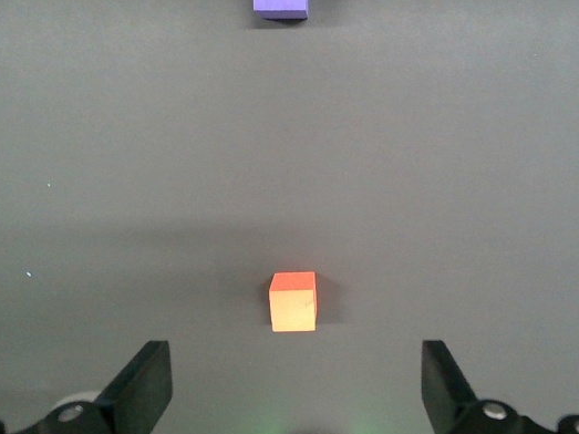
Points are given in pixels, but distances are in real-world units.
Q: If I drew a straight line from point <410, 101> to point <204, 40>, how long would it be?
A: 28.1 centimeters.
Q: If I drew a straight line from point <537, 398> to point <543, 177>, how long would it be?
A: 35.7 centimeters.
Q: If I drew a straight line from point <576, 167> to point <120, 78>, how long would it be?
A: 62.9 centimeters.
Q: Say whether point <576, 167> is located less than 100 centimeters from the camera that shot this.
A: Yes.
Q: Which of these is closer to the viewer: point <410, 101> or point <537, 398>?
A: Point <410, 101>.
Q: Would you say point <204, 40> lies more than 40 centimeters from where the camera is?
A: Yes.
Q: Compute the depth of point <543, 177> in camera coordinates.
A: 56.3 centimeters.
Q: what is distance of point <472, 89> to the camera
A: 54.1 centimeters.
